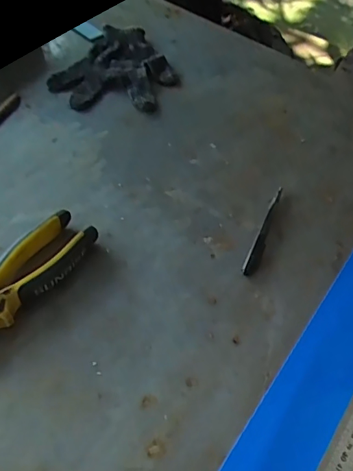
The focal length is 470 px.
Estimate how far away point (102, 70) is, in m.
0.636
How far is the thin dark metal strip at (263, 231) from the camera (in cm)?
50.7
